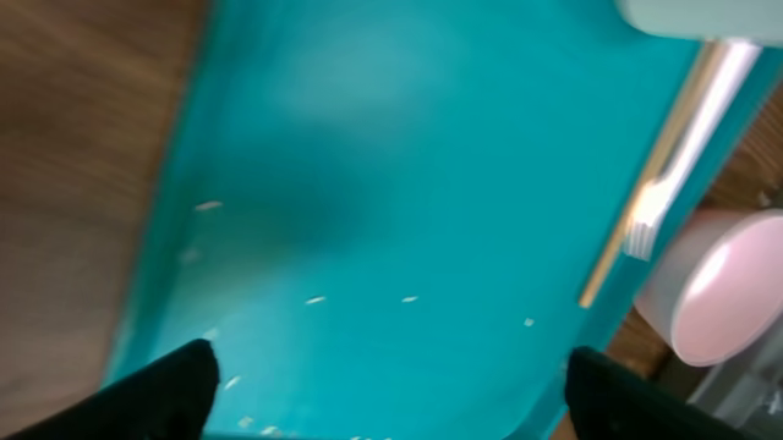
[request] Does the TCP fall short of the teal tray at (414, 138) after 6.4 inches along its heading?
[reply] no
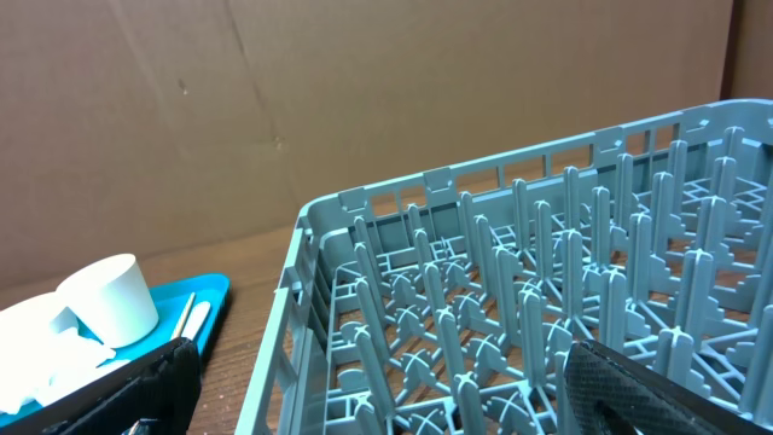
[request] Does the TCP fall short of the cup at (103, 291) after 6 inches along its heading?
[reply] yes
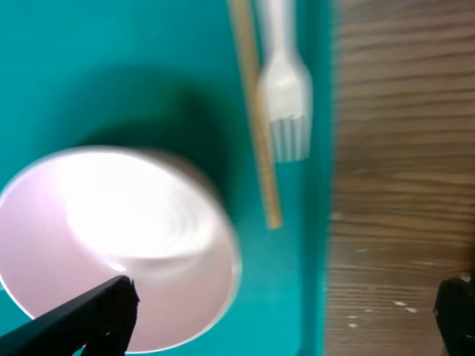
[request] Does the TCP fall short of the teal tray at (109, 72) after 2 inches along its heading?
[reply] yes
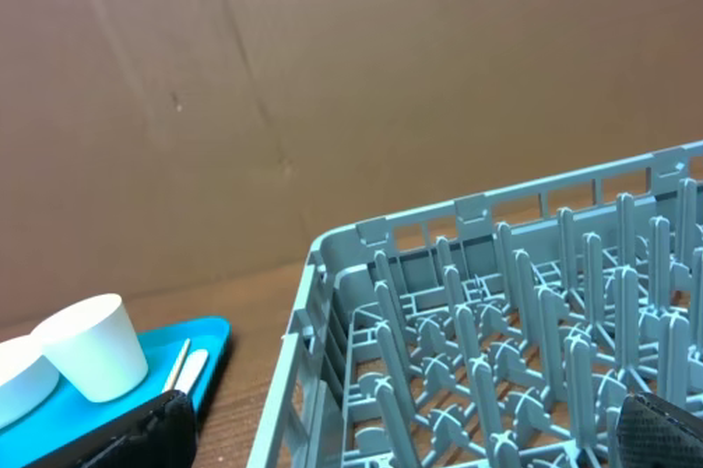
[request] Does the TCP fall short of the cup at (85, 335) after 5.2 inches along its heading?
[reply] yes
